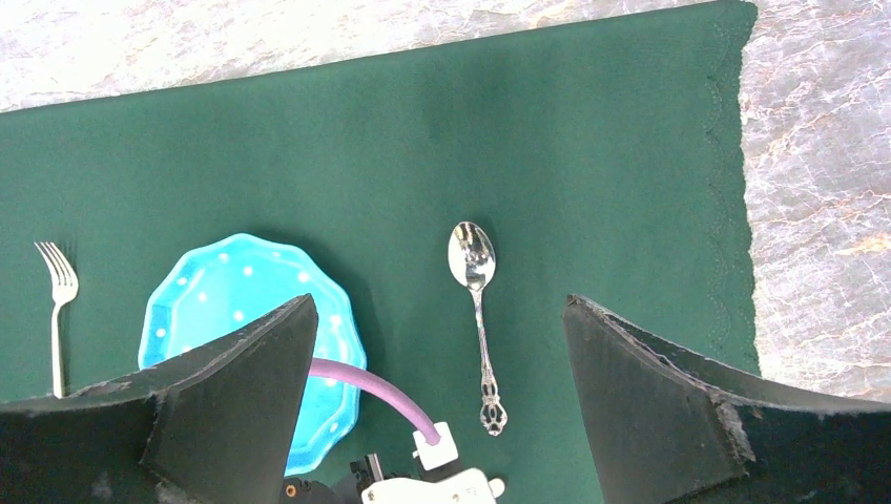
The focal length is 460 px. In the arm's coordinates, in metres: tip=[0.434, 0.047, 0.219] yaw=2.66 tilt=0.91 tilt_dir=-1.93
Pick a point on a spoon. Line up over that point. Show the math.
Spoon: pixel (472, 252)
Spot straight below the gripper: (482, 279)
Gap right in the picture ≈ -0.008 m
Gap up in the picture ≈ 0.021 m
Picture right, in the arm's axes = (cos(yaw), sin(yaw)) = (cos(2.66), sin(2.66)) = (-0.886, 0.463)
Picture up, in the arm's axes = (-sin(yaw), cos(yaw)) = (-0.463, -0.886)
Move = gap right × picture right + gap up × picture up = -0.008 × (-0.886, 0.463) + 0.021 × (-0.463, -0.886) = (-0.003, -0.022) m
Goal = tip + move = (0.434, 0.047) + (-0.003, -0.022) = (0.431, 0.025) m
Length of the move = √((-0.003)² + (-0.022)²) = 0.022 m
Lined up before the move (within 0.02 m)? 0.022 ≥ 0.02, so no
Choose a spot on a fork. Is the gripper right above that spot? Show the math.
Fork: pixel (63, 277)
Spot straight below the gripper: (482, 279)
Gap right in the picture ≈ -0.381 m
Gap up in the picture ≈ -0.001 m
Picture right, in the arm's axes = (cos(yaw), sin(yaw)) = (cos(2.66), sin(2.66)) = (-0.886, 0.463)
Picture up, in the arm's axes = (-sin(yaw), cos(yaw)) = (-0.463, -0.886)
Move = gap right × picture right + gap up × picture up = -0.381 × (-0.886, 0.463) + (-0.001) × (-0.463, -0.886) = (0.338, -0.176) m
Goal = tip + move = (0.434, 0.047) + (0.338, -0.176) = (0.772, -0.129) m
Length of the move = √(0.338² + (-0.176)²) = 0.381 m
Lined up (within 0.02 m)? 0.381 ≥ 0.02, so no
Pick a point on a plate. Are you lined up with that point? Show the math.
Plate: pixel (240, 275)
Spot straight below the gripper: (482, 279)
Gap right in the picture ≈ -0.201 m
Gap up in the picture ≈ 0.002 m
Picture right, in the arm's axes = (cos(yaw), sin(yaw)) = (cos(2.66), sin(2.66)) = (-0.886, 0.463)
Picture up, in the arm's axes = (-sin(yaw), cos(yaw)) = (-0.463, -0.886)
Move = gap right × picture right + gap up × picture up = -0.201 × (-0.886, 0.463) + 0.002 × (-0.463, -0.886) = (0.177, -0.095) m
Goal = tip + move = (0.434, 0.047) + (0.177, -0.095) = (0.611, -0.048) m
Length of the move = √(0.177² + (-0.095)²) = 0.201 m
Lined up (within 0.02 m)? 0.201 ≥ 0.02, so no
